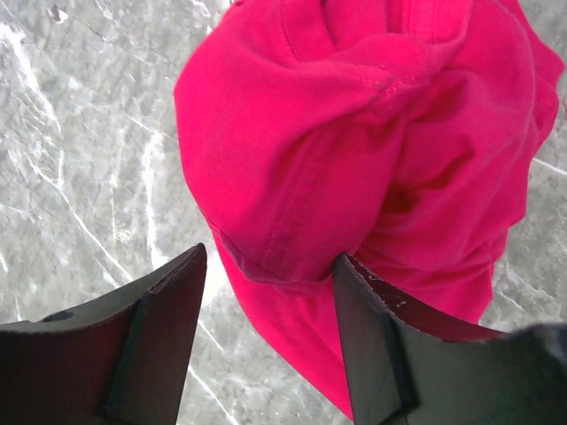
**Question:** distance from camera to the cloth at pixel 373,130 in cm?
**Answer:** 13.5

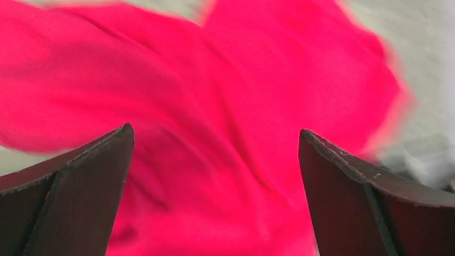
**Question:** distance from camera to the cloth at pixel 217,91 in cm?
**Answer:** 30.6

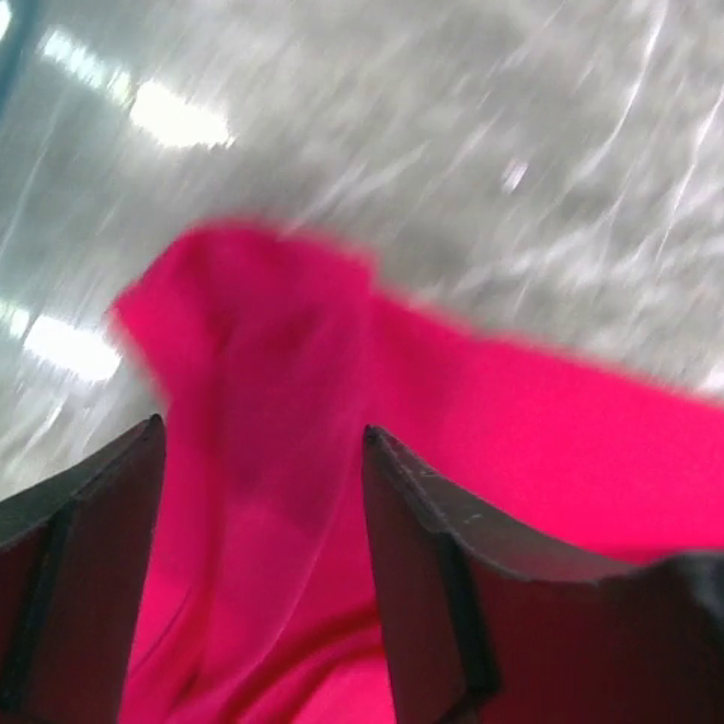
**Question:** distance from camera to the red cloth at pixel 273,346 in cm?
**Answer:** 18.2

